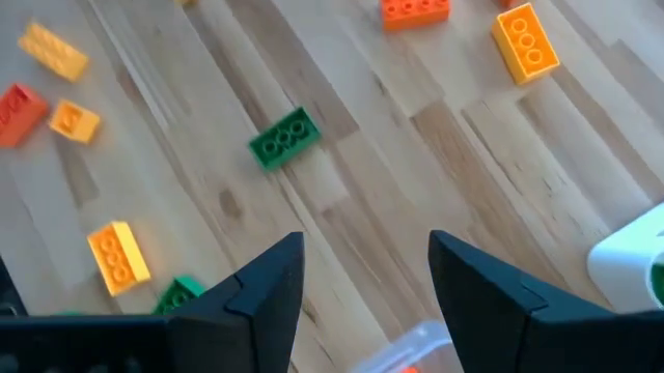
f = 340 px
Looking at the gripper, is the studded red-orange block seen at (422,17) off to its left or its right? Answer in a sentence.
Relative to the end effector, the studded red-orange block seen at (422,17) falls on the right.
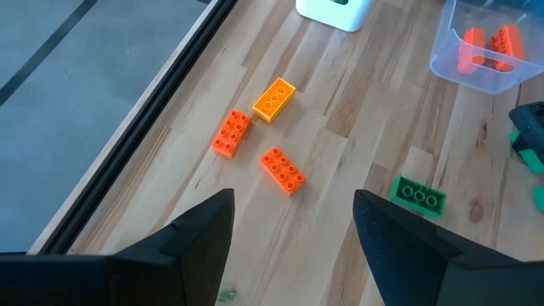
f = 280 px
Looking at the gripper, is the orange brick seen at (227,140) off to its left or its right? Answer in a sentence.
Relative to the end effector, the orange brick seen at (227,140) falls on the left.
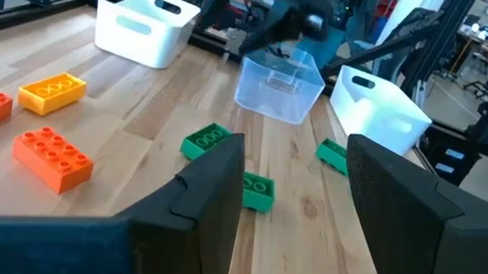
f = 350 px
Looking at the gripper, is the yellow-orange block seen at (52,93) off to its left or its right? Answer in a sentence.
Relative to the end effector, the yellow-orange block seen at (52,93) falls on the left.
